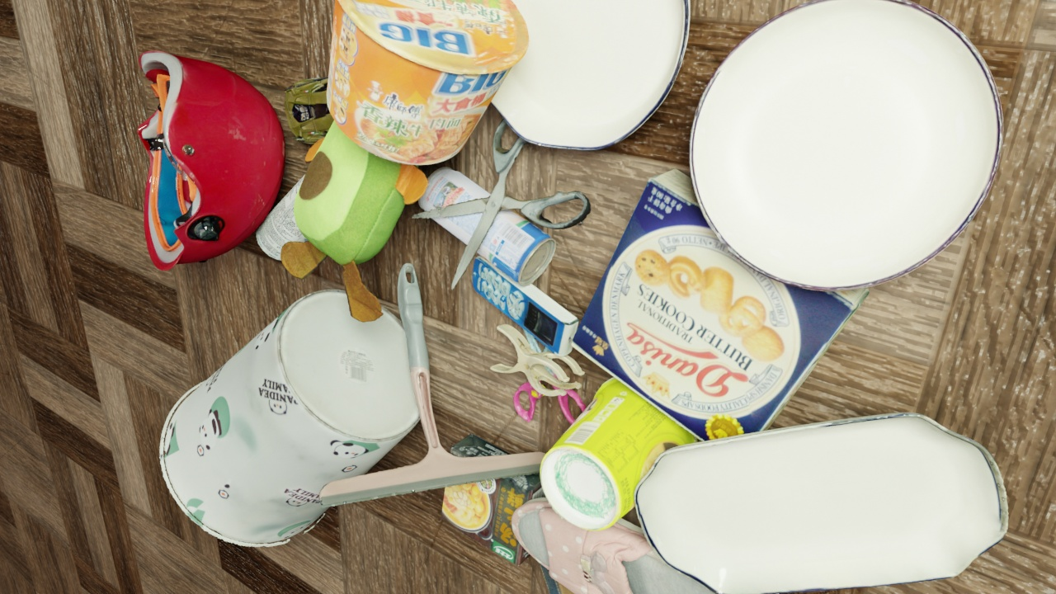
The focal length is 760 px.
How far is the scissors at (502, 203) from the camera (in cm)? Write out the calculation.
Opposite edges: (414, 217), (589, 203)
Real span parallel to the image plane ≈ 15.9 cm
Span in pixels = √((589 − 414)² + (217 − 203)²) = 176 px
Depth = focal length × real span / span in pixels = 760 × 15.9 / 176 = 68.7 cm
